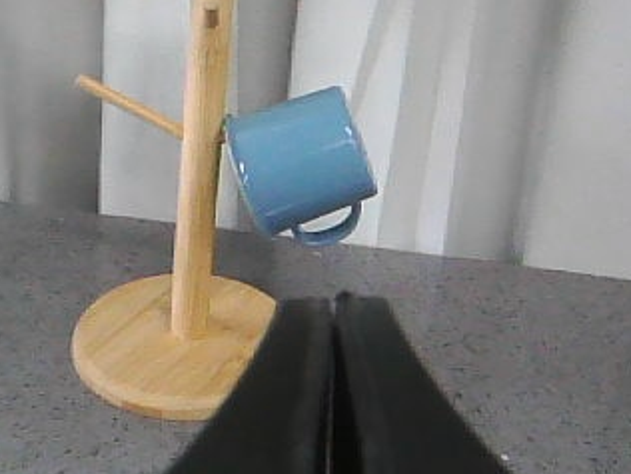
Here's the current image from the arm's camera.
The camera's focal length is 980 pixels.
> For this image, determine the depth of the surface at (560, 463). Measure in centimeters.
Approx. 54.8 cm
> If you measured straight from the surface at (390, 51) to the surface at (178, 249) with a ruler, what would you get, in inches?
Approx. 7.8 in
